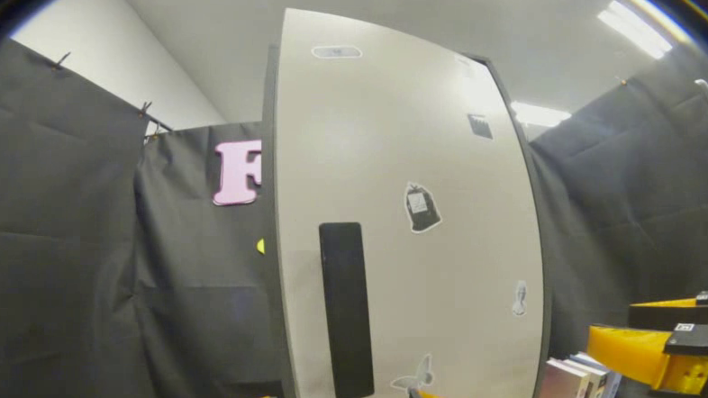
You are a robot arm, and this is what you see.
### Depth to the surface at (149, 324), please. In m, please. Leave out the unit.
0.573

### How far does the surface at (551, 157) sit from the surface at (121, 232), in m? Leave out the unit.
1.602

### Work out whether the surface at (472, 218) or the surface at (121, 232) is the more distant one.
surface at (121, 232)

